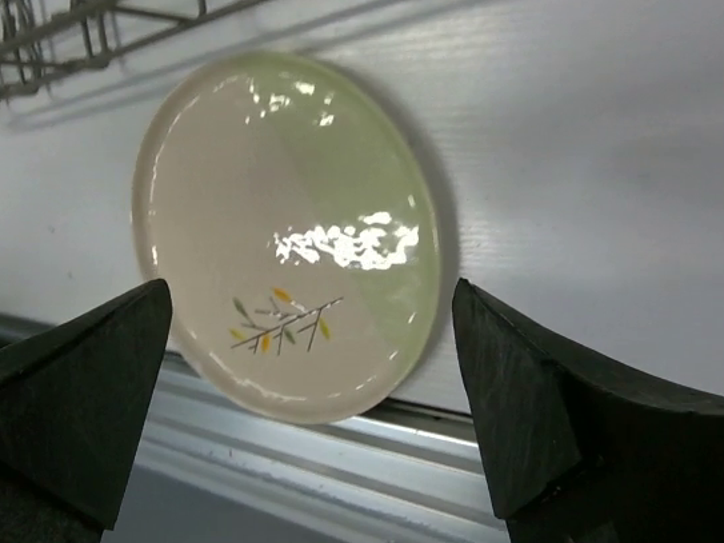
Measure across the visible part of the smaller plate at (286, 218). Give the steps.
Physical span ≈ 20.9 cm
Edges: (207, 67), (370, 406)
Apparent span = sqrt((370 - 207)^2 + (406 - 67)^2) = 376 px
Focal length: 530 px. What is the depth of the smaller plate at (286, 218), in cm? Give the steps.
Depth = focal length * physical span / apparent span = 530 * 20.9 / 376 = 29.5 cm
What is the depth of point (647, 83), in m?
0.199
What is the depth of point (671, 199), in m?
0.203
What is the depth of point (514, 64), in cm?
22.1
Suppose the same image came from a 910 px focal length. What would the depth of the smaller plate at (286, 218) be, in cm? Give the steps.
Depth = focal length * physical span / apparent span = 910 * 20.9 / 376 = 50.6 cm
